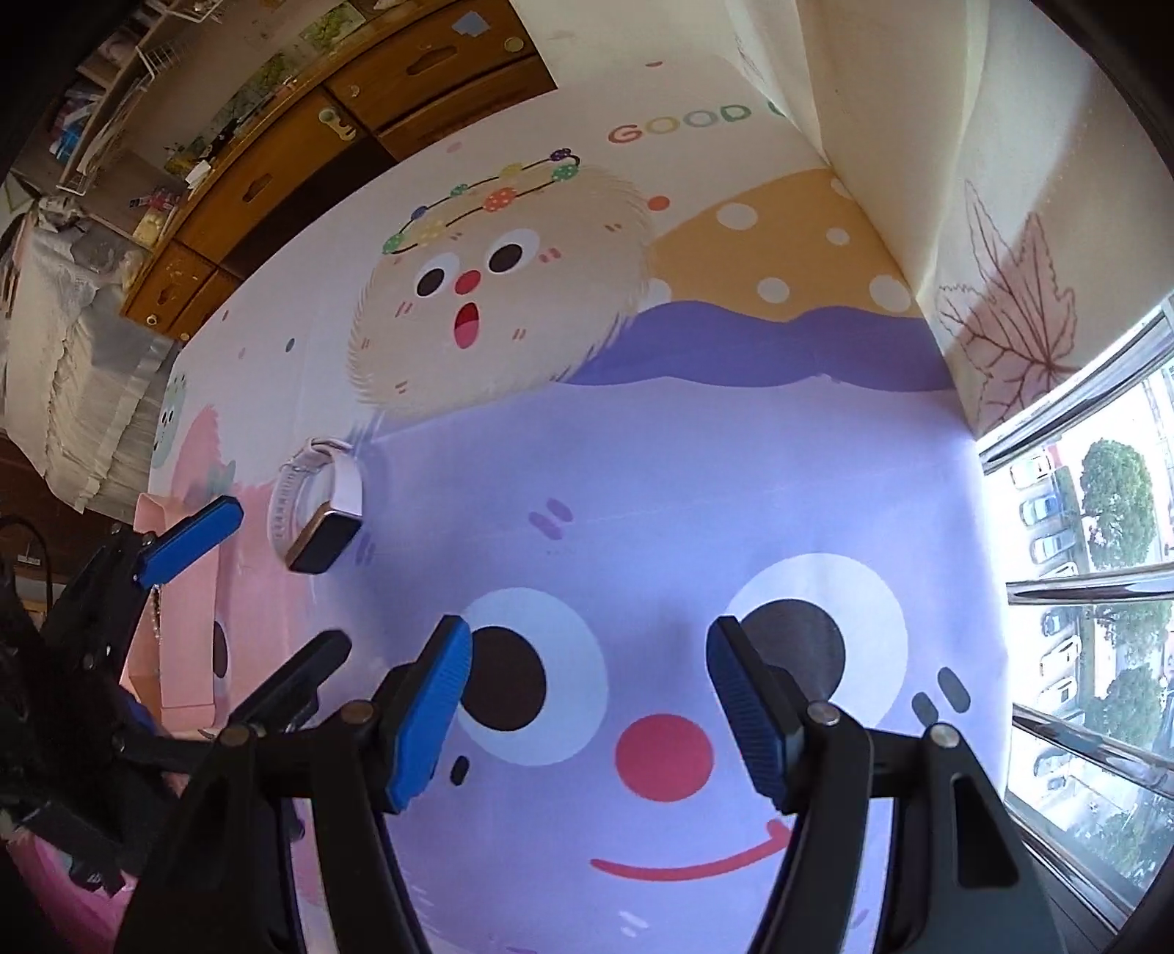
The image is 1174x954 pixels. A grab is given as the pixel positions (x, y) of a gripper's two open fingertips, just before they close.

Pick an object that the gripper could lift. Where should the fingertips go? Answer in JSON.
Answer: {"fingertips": [[305, 591], [338, 423]]}

